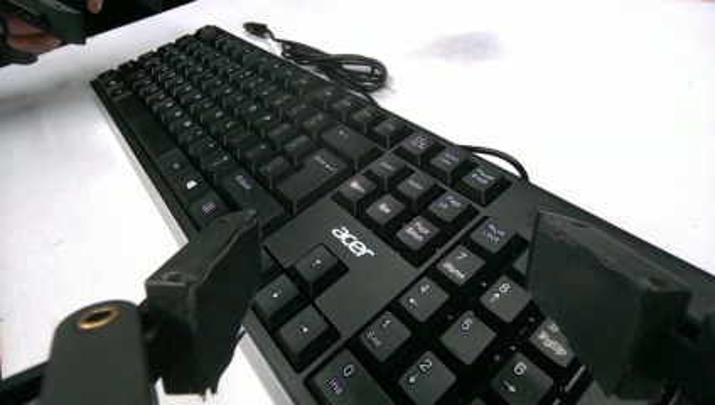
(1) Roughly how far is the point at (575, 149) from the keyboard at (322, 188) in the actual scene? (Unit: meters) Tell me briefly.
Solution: Around 0.135 m.
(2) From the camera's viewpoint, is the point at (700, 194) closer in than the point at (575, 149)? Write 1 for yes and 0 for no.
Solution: 1
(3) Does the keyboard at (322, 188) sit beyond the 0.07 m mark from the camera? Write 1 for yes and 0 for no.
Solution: 1
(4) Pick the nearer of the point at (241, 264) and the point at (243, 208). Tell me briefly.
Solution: It's the point at (241, 264).
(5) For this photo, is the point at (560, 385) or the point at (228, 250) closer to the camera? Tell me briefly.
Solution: the point at (228, 250)
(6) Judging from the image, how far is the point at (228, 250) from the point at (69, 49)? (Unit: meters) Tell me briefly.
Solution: Close to 0.537 m.
